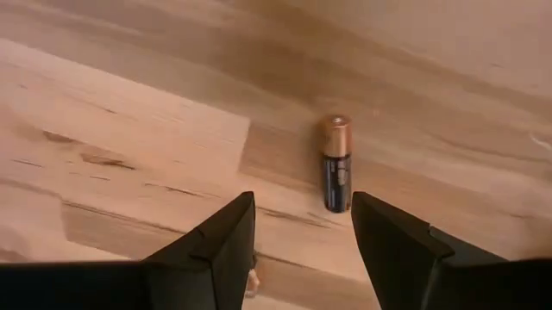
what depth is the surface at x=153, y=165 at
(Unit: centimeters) The estimated depth of the surface at x=153, y=165 from the camera is 15.4 cm.
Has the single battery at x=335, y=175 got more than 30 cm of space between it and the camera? no
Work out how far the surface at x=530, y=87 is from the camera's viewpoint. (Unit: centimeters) Seen from the camera, the surface at x=530, y=87 lies at a depth of 11.6 cm.
